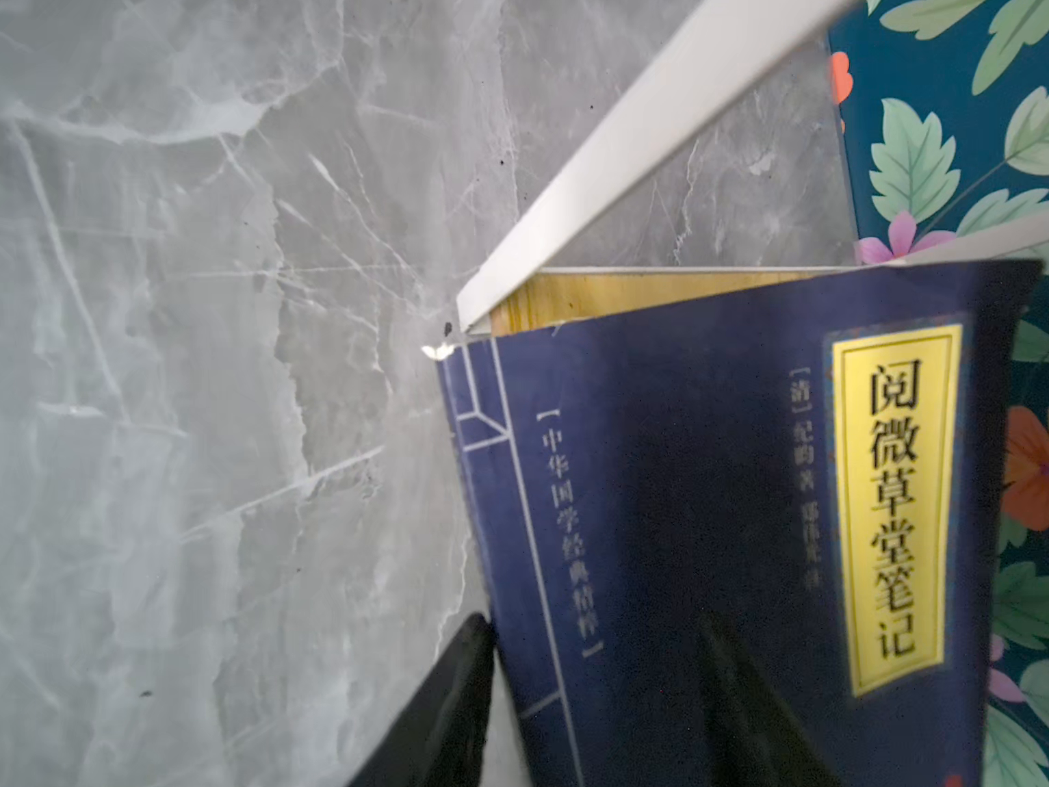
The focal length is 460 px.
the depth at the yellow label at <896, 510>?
Roughly 12.0 cm
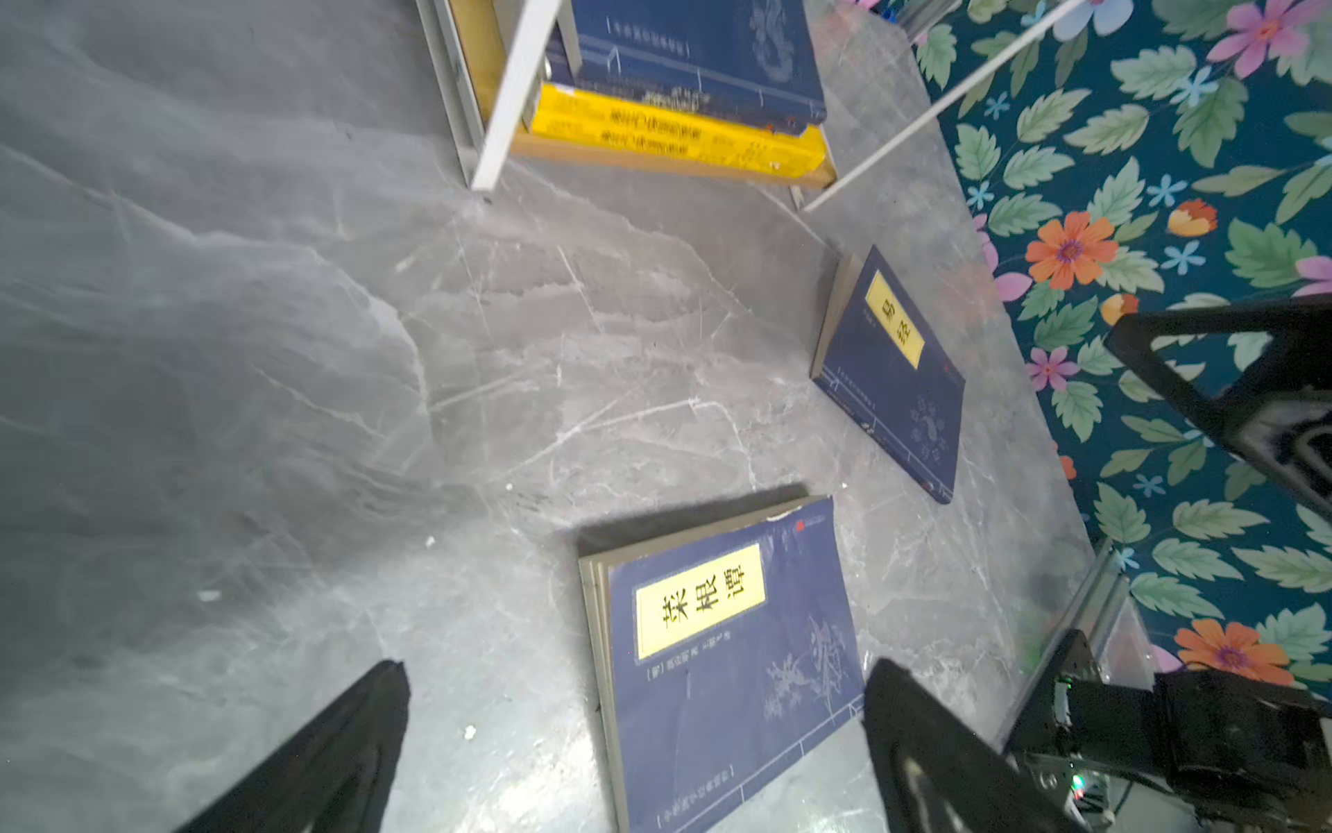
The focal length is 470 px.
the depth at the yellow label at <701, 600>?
Roughly 24.4 cm
